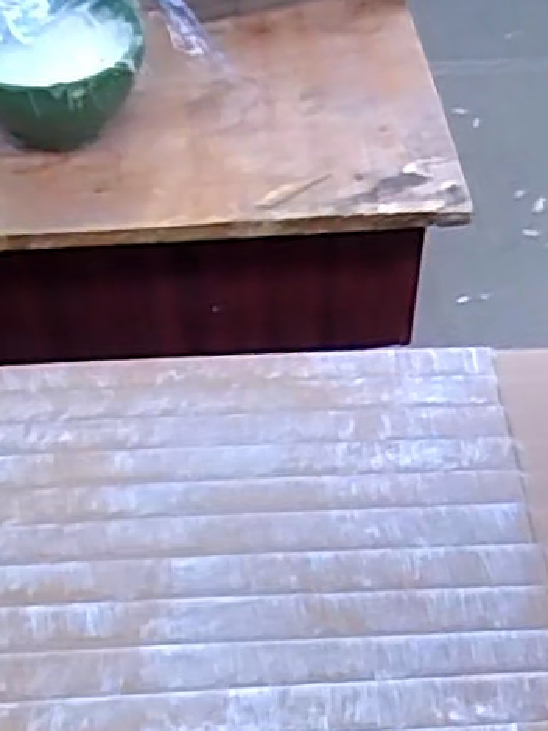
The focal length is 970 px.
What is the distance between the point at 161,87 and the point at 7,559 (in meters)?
0.42

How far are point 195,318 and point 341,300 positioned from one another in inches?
4.83

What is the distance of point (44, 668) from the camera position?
460mm

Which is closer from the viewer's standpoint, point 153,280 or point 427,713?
point 427,713

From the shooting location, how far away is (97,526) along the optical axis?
52.5 cm

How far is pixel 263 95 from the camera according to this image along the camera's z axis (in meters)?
0.79

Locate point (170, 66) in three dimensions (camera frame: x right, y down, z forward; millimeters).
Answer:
(-78, -230, 792)

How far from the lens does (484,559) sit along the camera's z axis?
50.2cm

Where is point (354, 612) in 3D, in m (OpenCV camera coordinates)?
(0.040, 0.124, 0.478)

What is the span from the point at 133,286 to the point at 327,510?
0.32 metres

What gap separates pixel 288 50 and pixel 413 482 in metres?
0.44

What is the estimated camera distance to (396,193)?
708mm

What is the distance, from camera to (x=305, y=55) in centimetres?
83.0

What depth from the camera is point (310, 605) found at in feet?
1.57

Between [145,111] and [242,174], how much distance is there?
10.2 centimetres

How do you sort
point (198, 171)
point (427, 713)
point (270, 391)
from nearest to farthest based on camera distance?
point (427, 713) < point (270, 391) < point (198, 171)

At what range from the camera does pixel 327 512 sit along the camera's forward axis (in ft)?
1.73

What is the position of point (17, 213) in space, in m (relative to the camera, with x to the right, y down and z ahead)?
(-0.170, -0.100, 0.688)

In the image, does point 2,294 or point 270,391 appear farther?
point 2,294

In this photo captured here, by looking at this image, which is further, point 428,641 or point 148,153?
point 148,153

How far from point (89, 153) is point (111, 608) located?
0.37 m

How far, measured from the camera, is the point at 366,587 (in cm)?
49.0

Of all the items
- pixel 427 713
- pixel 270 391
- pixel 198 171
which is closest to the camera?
pixel 427 713
